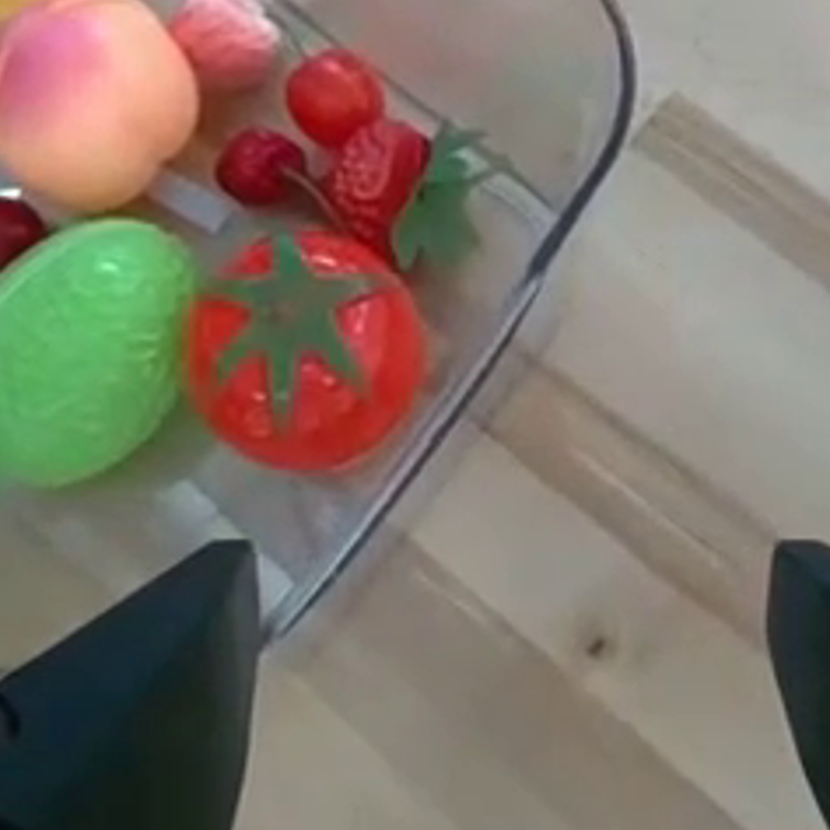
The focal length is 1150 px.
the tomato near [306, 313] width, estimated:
5 centimeters
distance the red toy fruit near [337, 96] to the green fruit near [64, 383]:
10 centimeters
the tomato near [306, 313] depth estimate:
24 centimeters
